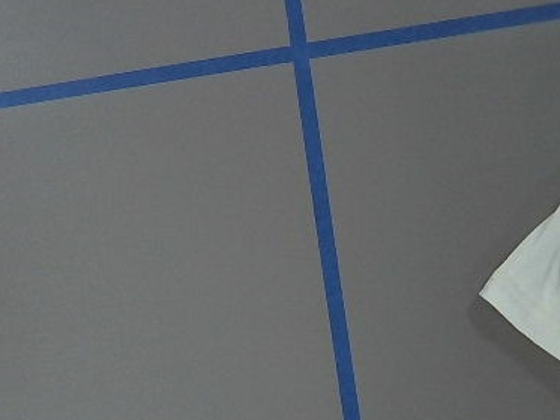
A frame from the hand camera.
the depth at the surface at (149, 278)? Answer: Approx. 0.428 m
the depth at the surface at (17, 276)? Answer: Approx. 0.431 m
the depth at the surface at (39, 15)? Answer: Approx. 0.442 m
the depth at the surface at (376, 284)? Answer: Approx. 0.423 m
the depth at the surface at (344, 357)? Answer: Approx. 0.420 m
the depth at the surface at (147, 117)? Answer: Approx. 0.435 m
